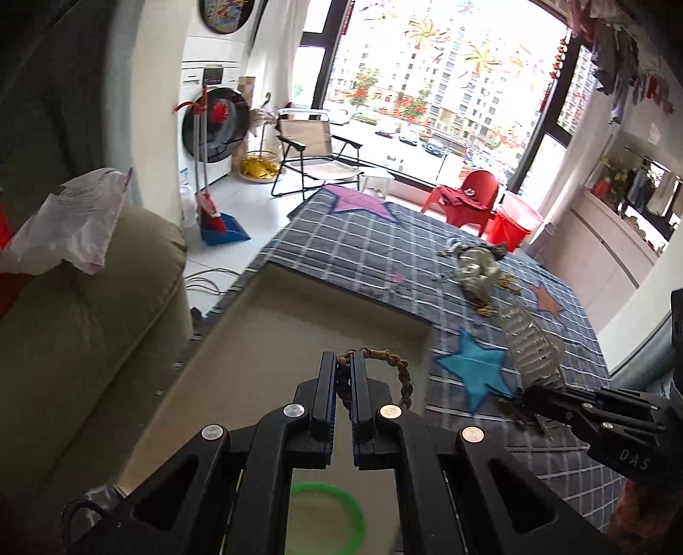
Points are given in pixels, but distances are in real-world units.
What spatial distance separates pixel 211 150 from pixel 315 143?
0.697 metres

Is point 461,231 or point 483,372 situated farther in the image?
point 461,231

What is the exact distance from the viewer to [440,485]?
47 mm

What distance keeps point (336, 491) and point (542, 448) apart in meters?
0.274

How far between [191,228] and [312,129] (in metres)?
0.975

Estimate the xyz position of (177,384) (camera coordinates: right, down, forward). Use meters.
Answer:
(-0.146, 0.081, 0.188)

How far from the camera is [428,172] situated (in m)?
1.957

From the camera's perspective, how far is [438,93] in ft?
4.883

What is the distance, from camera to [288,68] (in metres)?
1.374

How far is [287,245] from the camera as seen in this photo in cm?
38.8

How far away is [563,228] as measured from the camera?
1569mm

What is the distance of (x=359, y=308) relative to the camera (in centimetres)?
30.3

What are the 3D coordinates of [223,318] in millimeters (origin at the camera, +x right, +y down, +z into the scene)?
(-121, 27, 245)

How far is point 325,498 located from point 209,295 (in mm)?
982

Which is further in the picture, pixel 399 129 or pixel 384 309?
pixel 399 129

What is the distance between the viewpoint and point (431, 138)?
5.774ft

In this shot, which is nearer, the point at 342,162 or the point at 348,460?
the point at 348,460
